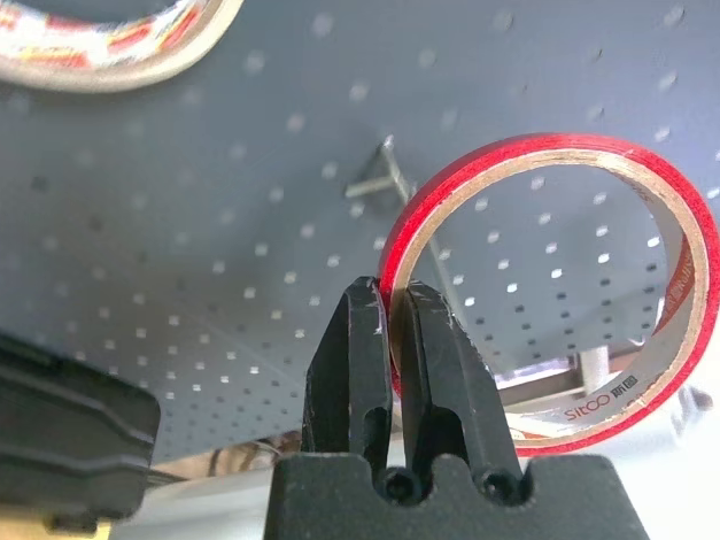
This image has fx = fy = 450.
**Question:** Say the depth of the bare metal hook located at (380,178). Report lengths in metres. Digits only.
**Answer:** 0.18

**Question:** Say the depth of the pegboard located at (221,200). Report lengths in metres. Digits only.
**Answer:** 0.18

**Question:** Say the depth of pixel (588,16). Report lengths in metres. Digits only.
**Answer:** 0.14

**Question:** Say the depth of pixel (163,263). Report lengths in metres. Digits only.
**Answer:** 0.20

